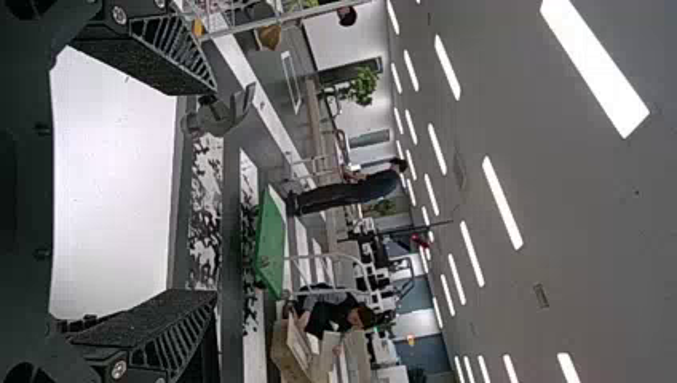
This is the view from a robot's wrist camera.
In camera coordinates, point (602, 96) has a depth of 2.148 m.
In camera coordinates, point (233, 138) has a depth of 3.088 m.
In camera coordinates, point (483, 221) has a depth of 5.566 m.
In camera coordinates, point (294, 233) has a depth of 4.543 m.
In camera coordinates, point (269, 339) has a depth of 2.939 m.
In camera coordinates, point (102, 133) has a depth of 0.523 m.
